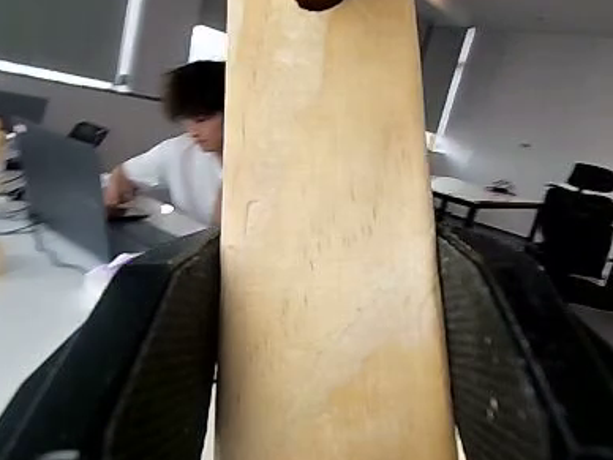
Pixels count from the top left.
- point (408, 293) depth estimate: 0.08 meters
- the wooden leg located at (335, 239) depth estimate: 0.08 meters
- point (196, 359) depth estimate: 0.08 meters
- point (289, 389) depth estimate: 0.08 meters
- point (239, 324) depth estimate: 0.08 meters
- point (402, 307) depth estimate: 0.08 meters
